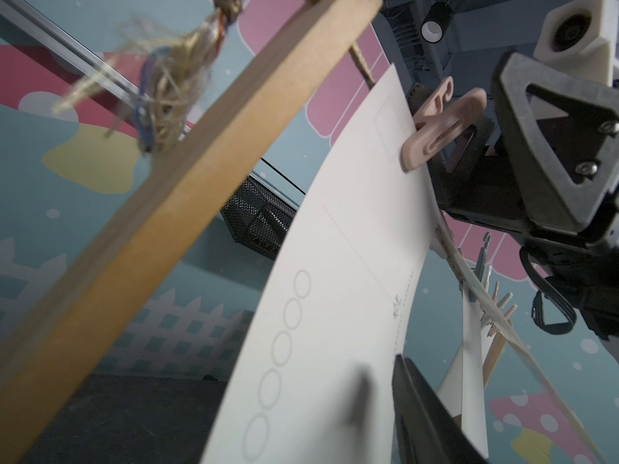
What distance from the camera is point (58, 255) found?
446mm

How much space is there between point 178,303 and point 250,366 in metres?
0.599

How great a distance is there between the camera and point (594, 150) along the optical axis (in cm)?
10.2

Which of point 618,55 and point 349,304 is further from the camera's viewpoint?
point 618,55

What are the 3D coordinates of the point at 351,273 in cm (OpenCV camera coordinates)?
(1.6, 1.4, 9.3)

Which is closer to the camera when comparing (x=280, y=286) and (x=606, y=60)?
(x=280, y=286)

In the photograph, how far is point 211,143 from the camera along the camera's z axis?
6.3 centimetres

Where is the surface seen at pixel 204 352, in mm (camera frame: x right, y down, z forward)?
(-252, 275, 665)

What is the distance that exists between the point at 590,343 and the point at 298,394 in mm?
862

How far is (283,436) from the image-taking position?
7.0 cm

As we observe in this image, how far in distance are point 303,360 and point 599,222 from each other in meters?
0.138

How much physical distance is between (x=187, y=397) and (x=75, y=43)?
58.3 cm

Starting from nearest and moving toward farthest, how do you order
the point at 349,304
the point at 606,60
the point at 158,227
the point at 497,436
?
the point at 158,227
the point at 349,304
the point at 606,60
the point at 497,436

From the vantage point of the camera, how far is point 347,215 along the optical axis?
91mm

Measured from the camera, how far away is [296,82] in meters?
0.068

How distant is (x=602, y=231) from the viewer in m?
0.101

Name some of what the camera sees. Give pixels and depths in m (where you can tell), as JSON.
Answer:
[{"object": "string", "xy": [361, 66]}, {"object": "end postcard", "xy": [340, 281], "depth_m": 0.088}]

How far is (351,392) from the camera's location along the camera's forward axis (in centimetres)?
8.9
